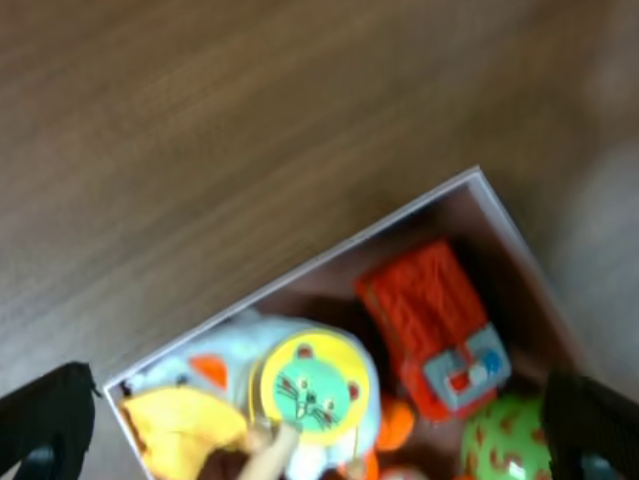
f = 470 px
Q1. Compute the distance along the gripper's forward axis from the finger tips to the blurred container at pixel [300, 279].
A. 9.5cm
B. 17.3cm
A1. B

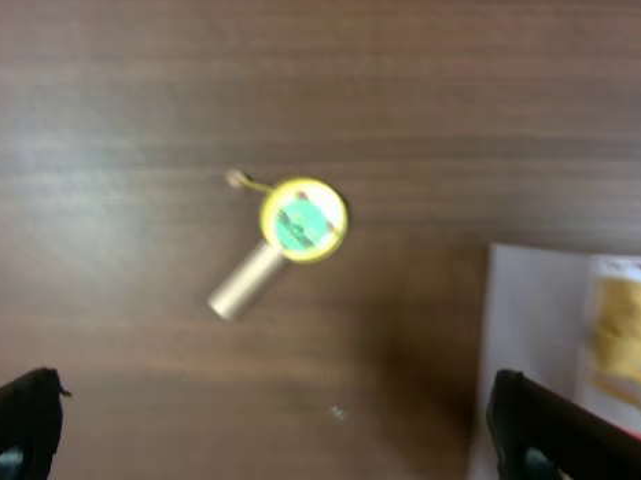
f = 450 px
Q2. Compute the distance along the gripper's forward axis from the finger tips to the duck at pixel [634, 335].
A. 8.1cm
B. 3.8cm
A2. A

